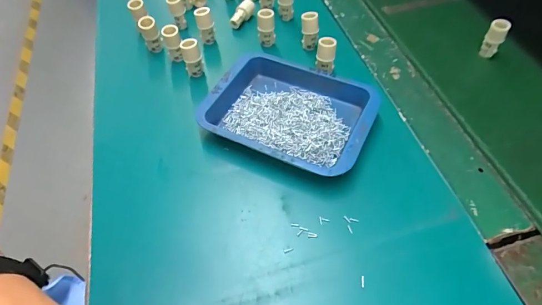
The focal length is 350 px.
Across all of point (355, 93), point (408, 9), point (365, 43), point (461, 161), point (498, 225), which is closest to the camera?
point (498, 225)

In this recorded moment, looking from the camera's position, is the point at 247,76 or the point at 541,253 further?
the point at 247,76

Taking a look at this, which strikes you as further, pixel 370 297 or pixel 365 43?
pixel 365 43

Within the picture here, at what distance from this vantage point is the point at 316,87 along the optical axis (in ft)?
1.235

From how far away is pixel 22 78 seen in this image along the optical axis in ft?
4.617

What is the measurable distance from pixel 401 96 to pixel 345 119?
0.076 meters

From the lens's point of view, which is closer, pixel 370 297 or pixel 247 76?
pixel 370 297

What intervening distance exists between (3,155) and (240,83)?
3.961ft

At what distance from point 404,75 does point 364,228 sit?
0.198 metres

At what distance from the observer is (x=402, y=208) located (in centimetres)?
29.9

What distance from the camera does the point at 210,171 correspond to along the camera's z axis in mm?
337

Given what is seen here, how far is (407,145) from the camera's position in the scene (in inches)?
13.17

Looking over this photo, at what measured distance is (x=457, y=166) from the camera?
1.054 feet

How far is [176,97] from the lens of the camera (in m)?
0.410

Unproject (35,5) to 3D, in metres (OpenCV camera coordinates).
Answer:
(-1.104, -0.687, 1.650)

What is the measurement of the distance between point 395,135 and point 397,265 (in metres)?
0.124

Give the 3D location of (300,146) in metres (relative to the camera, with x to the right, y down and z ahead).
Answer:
(0.028, -0.006, 0.330)

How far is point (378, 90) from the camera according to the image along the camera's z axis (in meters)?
0.372

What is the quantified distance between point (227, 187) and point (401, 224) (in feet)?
0.508

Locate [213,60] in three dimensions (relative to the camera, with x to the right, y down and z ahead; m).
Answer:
(-0.072, -0.115, 0.443)

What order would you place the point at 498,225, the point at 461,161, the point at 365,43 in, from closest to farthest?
the point at 498,225, the point at 461,161, the point at 365,43

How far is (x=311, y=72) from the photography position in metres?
0.368

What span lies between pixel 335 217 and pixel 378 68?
19.4 cm
